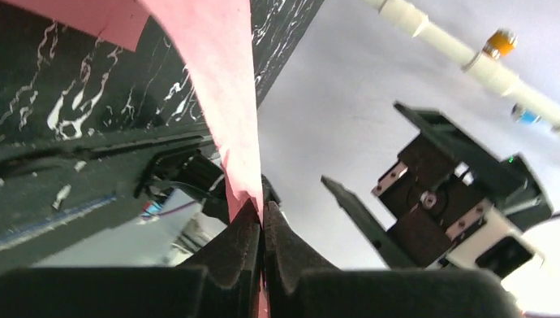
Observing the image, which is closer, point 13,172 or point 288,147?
point 13,172

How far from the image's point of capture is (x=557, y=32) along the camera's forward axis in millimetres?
631

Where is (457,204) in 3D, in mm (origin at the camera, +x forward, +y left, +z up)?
(331, -165, -42)

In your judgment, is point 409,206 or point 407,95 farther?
point 407,95

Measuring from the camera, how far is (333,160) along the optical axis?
0.754 metres

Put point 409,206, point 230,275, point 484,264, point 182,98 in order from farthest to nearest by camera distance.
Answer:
point 182,98 > point 409,206 > point 484,264 > point 230,275

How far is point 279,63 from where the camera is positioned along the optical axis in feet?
2.215

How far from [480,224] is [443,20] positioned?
0.489m

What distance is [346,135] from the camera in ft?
2.425

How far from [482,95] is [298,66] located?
0.357m

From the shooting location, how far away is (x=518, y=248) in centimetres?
29.6

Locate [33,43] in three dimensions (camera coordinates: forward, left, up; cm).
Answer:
(18.8, 13.7, 6.4)

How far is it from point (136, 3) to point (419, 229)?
0.309 m

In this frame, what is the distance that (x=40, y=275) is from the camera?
3.3 cm

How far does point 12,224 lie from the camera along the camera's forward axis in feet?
0.872

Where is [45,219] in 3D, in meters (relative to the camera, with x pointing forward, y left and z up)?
(0.302, 0.209, -0.054)

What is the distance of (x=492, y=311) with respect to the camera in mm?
32

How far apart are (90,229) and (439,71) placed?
2.117 ft

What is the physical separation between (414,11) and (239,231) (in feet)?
1.663

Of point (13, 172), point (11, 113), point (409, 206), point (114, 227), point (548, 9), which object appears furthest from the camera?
point (548, 9)

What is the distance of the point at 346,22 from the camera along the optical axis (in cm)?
70.6

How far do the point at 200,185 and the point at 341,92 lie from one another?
37.7 centimetres
